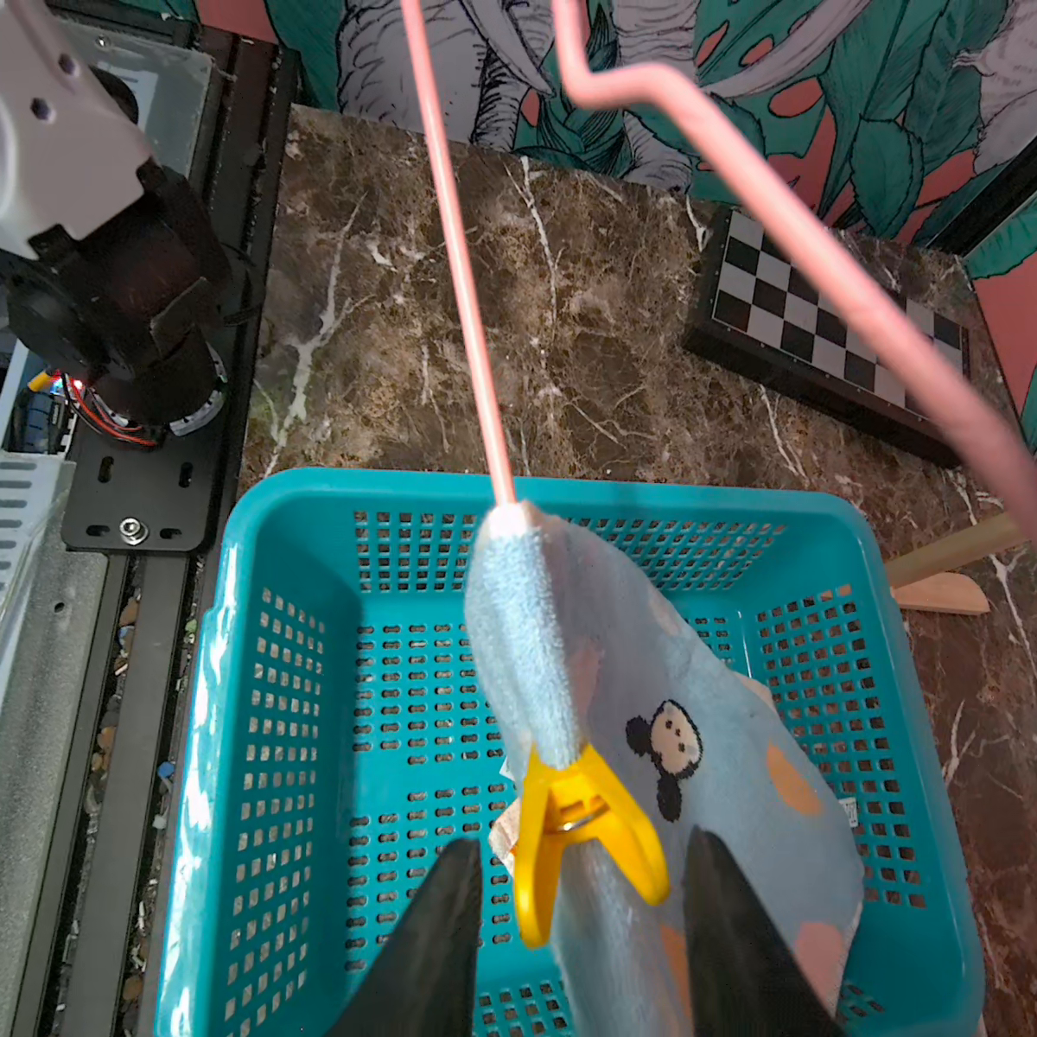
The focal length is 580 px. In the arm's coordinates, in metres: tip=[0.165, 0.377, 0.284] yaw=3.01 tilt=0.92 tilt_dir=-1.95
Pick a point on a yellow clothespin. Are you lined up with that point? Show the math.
Yellow clothespin: pixel (579, 804)
Where the gripper would land if lowered vertically: (542, 855)
Error right in the image: about 0.007 m
Error up in the image: about 0.008 m
Image right, in the arm's axes = (cos(yaw), sin(yaw)) = (cos(3.01), sin(3.01)) = (-0.991, 0.131)
Image up, in the arm's axes = (-sin(yaw), cos(yaw)) = (-0.131, -0.991)
Move = error right * image right + error up * image up = 0.007 * (-0.991, 0.131) + 0.008 * (-0.131, -0.991) = (-0.008, -0.007) m
Goal = tip + move = (0.165, 0.377) + (-0.008, -0.007) = (0.157, 0.370) m
Distance to move = sqrt((-0.008)^2 + (-0.007)^2) = 0.011 m
Lined up (within 0.02 m)? 0.011 < 0.02, so yes
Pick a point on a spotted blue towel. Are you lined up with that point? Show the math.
Spotted blue towel: pixel (556, 667)
Where the gripper would land if lowered vertically: (542, 855)
Error right in the image: about 0.002 m
Error up in the image: about 0.034 m
Image right, in the arm's axes = (cos(yaw), sin(yaw)) = (cos(3.01), sin(3.01)) = (-0.991, 0.131)
Image up, in the arm's axes = (-sin(yaw), cos(yaw)) = (-0.131, -0.991)
Move = error right * image right + error up * image up = 0.002 * (-0.991, 0.131) + 0.034 * (-0.131, -0.991) = (-0.006, -0.033) m
Goal = tip + move = (0.165, 0.377) + (-0.006, -0.033) = (0.159, 0.344) m
Distance to move = sqrt((-0.006)^2 + (-0.033)^2) = 0.034 m
Lined up (within 0.02 m)? 0.034 >= 0.02, so no
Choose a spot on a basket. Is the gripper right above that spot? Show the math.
Basket: pixel (343, 747)
Where the gripper would land if lowered vertically: (542, 855)
Error right in the image: about -0.051 m
Error up in the image: about 0.037 m
Image right, in the arm's axes = (cos(yaw), sin(yaw)) = (cos(3.01), sin(3.01)) = (-0.991, 0.131)
Image up, in the arm's axes = (-sin(yaw), cos(yaw)) = (-0.131, -0.991)
Move = error right * image right + error up * image up = -0.051 * (-0.991, 0.131) + 0.037 * (-0.131, -0.991) = (0.046, -0.043) m
Goal = tip + move = (0.165, 0.377) + (0.046, -0.043) = (0.211, 0.334) m
Distance to move = sqrt(0.046^2 + (-0.043)^2) = 0.063 m
Lined up (within 0.02 m)? 0.063 >= 0.02, so no
